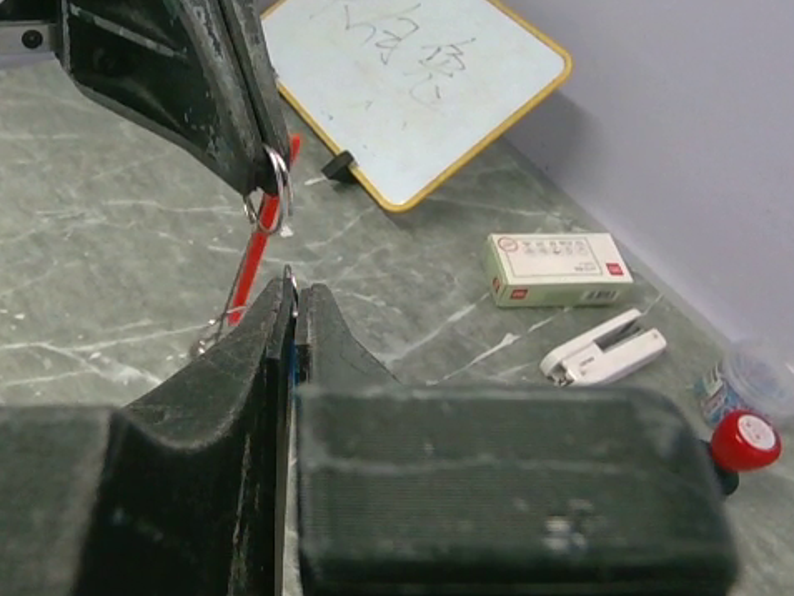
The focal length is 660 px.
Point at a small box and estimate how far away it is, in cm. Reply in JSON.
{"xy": [533, 268], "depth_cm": 53.8}
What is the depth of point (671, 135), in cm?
56.9
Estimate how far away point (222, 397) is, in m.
0.080
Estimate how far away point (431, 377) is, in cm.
49.5
